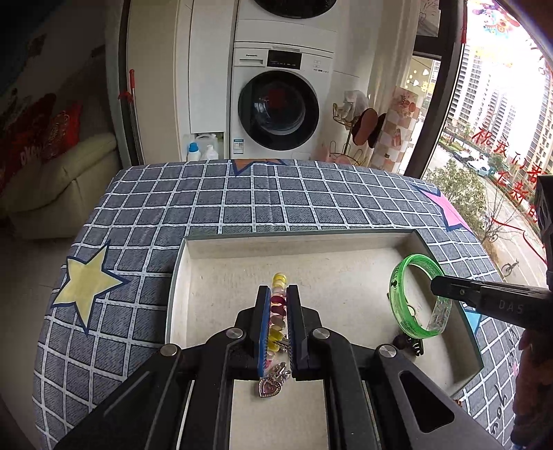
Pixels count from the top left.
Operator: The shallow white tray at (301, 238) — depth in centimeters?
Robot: 22.6 cm
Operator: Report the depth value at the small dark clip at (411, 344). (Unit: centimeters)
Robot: 16.1 cm
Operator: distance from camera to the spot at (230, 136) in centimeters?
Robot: 126.2 cm
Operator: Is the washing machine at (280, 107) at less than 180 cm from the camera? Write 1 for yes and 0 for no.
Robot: 1
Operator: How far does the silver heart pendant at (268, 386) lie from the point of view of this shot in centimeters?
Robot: 13.8 cm
